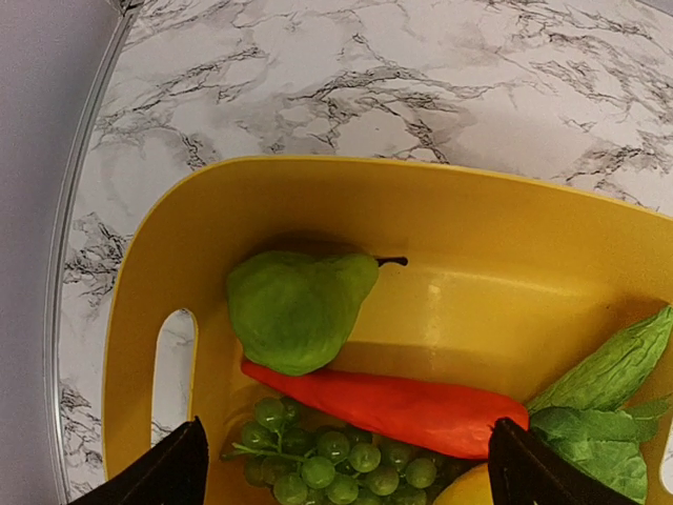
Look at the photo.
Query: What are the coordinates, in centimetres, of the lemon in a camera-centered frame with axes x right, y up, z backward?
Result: (6.7, -11.9, -14.8)
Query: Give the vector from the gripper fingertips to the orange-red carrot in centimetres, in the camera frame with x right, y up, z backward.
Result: (2.4, -2.6, -8.6)
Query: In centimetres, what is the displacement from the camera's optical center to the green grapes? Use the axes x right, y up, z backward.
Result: (-0.3, -11.5, -17.8)
